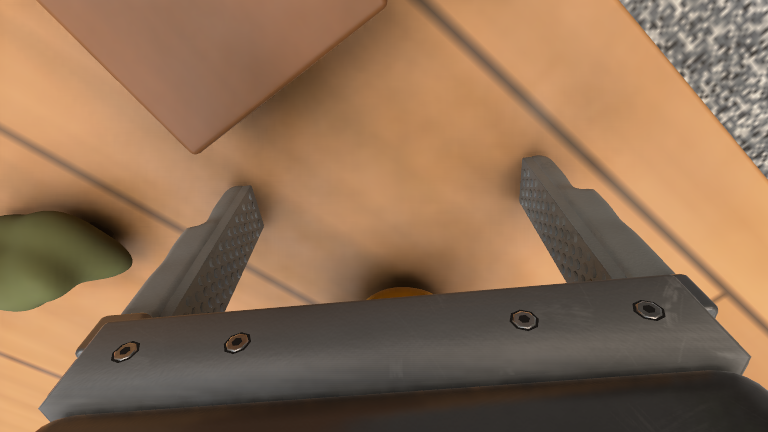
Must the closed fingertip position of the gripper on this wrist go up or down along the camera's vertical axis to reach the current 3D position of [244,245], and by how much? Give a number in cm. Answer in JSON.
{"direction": "down", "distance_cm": 2.0}

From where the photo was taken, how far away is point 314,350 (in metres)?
0.069

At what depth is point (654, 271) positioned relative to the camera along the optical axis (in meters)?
0.094

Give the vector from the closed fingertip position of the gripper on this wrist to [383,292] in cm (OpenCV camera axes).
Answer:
(-0.1, 4.2, 1.2)

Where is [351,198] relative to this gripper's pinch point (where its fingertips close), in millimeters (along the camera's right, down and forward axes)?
(-14, 2, 1)

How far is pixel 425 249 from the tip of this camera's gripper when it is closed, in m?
0.033

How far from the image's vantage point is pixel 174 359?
0.232 ft

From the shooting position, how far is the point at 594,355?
62mm

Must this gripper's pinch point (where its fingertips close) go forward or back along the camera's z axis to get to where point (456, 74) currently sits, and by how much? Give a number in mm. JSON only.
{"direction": "back", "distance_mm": 24}

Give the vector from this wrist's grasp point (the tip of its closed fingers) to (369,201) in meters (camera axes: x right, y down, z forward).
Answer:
(-0.007, 0.003, 0.002)

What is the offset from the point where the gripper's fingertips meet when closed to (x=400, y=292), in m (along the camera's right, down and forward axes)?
(0.006, 0.042, 0.008)

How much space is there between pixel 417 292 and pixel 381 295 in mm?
15

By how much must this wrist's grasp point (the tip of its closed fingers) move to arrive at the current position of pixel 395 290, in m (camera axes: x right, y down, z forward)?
(0.004, 0.041, 0.011)

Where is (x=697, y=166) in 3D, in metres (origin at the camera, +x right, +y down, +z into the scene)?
(0.122, -0.019, 0.158)

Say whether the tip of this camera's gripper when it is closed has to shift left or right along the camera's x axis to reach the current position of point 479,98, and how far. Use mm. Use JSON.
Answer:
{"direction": "right", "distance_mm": 33}

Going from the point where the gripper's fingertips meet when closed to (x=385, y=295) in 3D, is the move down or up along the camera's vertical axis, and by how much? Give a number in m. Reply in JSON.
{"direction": "down", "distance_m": 0.043}

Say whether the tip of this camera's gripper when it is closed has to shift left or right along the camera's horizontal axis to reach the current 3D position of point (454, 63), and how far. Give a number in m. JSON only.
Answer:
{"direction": "right", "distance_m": 0.023}

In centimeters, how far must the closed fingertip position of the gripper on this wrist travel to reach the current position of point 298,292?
6.7
